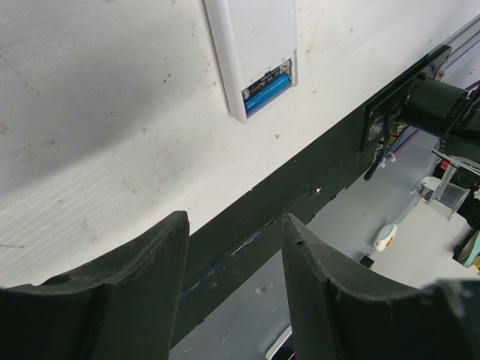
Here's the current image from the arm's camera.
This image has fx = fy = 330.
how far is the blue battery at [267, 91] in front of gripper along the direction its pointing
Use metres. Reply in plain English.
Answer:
Roughly 0.100 meters.
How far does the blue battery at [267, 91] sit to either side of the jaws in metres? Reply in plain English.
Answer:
0.018 meters right, more or less.
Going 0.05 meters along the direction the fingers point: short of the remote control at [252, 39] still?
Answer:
Yes.
